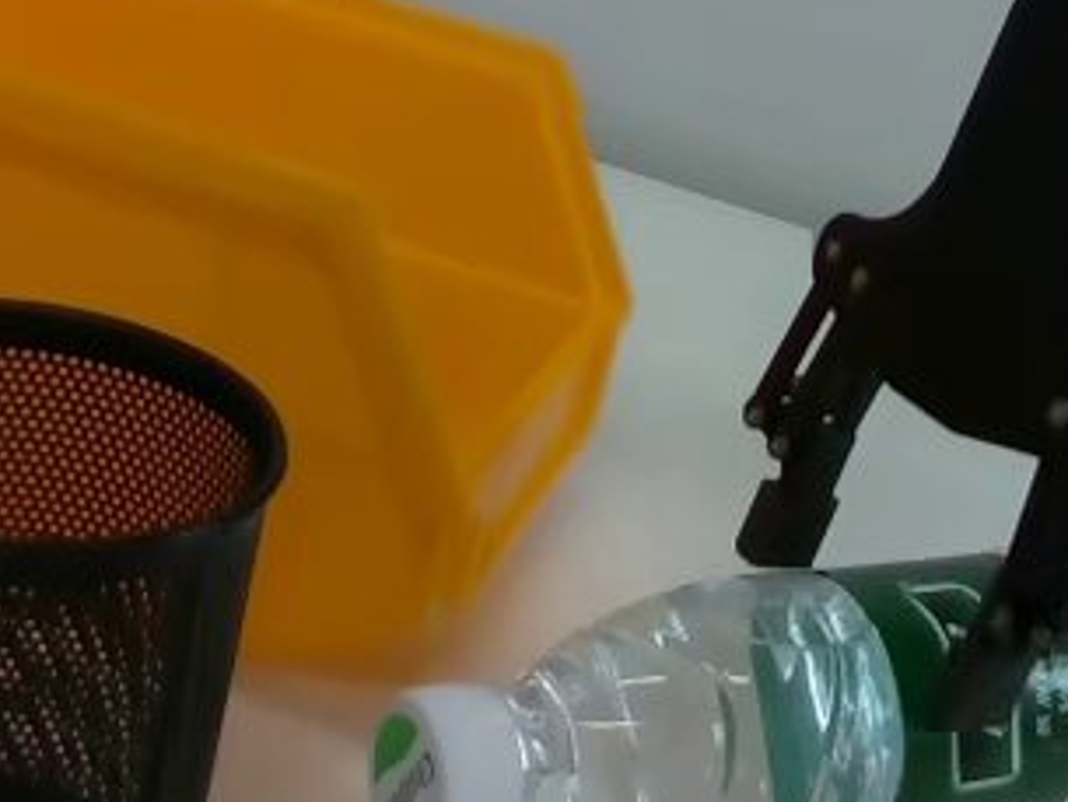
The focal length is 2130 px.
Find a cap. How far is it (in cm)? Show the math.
Pixel: (446, 740)
Edge pixels: (372, 775), (526, 775)
Apparent span = 526 - 372 = 154 px
Real span ≈ 2.9 cm
Depth = focal length * real span / apparent span = 2130 * 2.9 / 154 = 40.1 cm
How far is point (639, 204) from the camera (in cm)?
82.3
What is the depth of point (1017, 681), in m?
0.42
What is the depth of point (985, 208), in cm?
39.5
